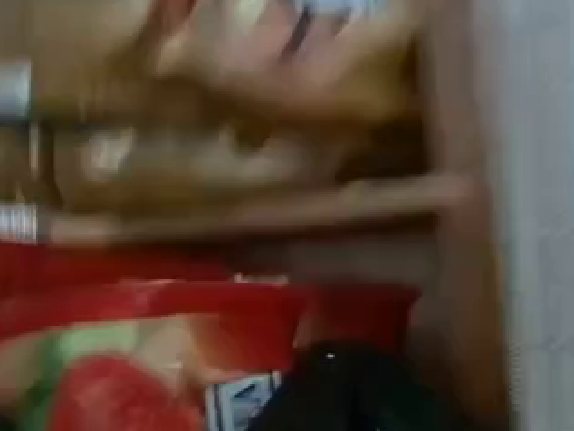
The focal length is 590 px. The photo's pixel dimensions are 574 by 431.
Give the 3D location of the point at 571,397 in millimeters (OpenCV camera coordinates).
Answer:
(56, 36, 113)

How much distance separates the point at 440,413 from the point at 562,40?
82mm

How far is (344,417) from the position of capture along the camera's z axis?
0.244 ft

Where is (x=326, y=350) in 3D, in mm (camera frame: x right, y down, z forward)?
(7, 23, 98)

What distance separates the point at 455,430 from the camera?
0.067 m

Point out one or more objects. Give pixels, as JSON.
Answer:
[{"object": "red tea sachet", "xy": [133, 401]}]

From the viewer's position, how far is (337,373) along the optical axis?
0.285ft

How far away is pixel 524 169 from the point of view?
0.118 m

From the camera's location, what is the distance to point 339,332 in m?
0.107

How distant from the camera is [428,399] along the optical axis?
0.077 meters

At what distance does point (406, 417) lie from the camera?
0.072 meters

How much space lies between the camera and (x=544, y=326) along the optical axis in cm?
11.5
